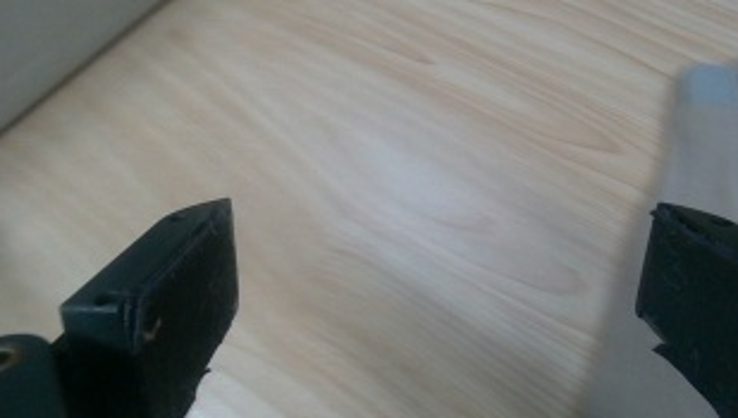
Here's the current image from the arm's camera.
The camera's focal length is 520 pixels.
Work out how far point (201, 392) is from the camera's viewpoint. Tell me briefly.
Close to 20.0 centimeters.

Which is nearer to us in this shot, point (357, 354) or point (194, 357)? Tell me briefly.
It's point (194, 357).

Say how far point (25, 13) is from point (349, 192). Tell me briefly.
Close to 18.2 centimeters.

